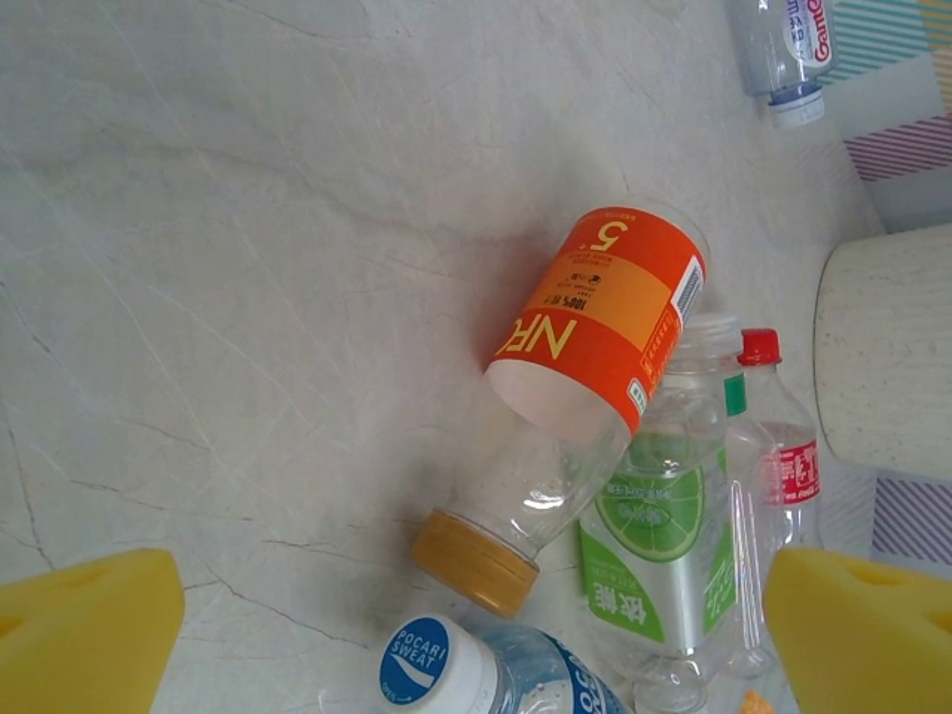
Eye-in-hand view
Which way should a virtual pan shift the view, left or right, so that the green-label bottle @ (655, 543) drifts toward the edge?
left
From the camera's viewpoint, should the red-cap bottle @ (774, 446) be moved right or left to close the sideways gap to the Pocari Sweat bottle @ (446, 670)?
left
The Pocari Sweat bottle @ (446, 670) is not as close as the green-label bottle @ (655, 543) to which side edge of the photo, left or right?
right
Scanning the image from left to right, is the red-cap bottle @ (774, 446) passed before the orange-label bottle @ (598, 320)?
no
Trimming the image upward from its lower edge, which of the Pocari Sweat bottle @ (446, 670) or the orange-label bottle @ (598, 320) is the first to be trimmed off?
the Pocari Sweat bottle
